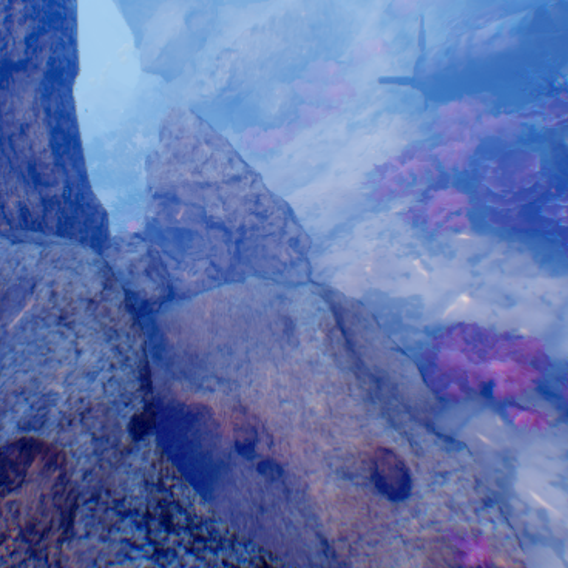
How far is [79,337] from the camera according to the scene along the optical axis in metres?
4.29

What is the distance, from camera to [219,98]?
55.0 ft

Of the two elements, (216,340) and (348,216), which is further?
(348,216)

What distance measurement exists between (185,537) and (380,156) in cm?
1155

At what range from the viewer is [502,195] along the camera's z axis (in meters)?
9.12

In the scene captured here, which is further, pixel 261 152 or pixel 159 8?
pixel 159 8

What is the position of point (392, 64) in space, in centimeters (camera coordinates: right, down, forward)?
(375, -776, 1699)

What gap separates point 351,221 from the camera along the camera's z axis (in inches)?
450

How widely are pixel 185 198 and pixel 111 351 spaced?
5751 millimetres

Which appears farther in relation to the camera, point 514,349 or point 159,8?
point 159,8

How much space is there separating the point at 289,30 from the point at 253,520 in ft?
54.5

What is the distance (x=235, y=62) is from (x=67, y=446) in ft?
50.6

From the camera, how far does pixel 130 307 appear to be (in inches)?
195

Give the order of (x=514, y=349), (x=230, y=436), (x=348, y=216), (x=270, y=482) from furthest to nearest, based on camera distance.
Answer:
(x=348, y=216)
(x=514, y=349)
(x=230, y=436)
(x=270, y=482)

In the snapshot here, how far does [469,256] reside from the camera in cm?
953

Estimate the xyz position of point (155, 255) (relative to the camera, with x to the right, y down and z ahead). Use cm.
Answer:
(-201, -46, 743)

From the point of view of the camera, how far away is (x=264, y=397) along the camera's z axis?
20.8ft

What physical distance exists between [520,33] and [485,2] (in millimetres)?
5021

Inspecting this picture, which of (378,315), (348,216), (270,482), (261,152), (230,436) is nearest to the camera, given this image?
(270,482)

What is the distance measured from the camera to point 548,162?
33.3 ft

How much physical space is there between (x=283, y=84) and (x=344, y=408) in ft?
43.9

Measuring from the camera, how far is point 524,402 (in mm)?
7158

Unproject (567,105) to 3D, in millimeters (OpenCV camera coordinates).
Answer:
(4404, -2879, 8152)
